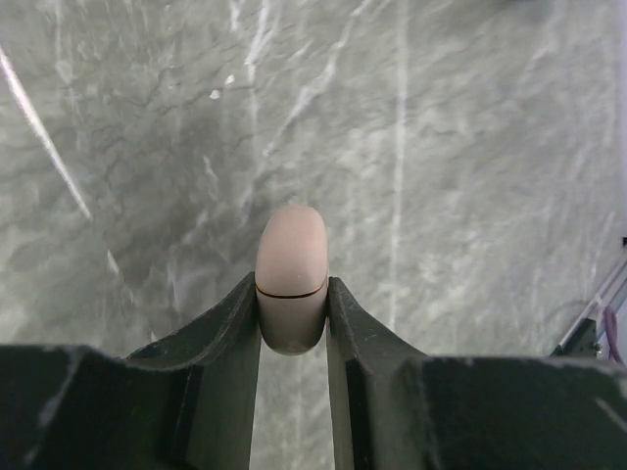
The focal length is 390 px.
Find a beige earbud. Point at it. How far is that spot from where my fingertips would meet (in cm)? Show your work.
Where the fingertips would meet: pixel (296, 283), depth ≈ 14.9 cm
Beige earbud: pixel (292, 258), depth ≈ 11.5 cm
Forward = object depth − fingertip depth = 11.5 − 14.9 = -3.4 cm
Right of the fingertips ≈ 0.0 cm
Down from the fingertips ≈ -1.1 cm
Total distance = √(forward² + right² + down²) = √((-3.4)² + 0.0² + (-1.1)²) = 3.6 cm
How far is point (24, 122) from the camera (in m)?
0.133
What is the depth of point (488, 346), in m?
0.346
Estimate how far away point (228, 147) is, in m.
0.179
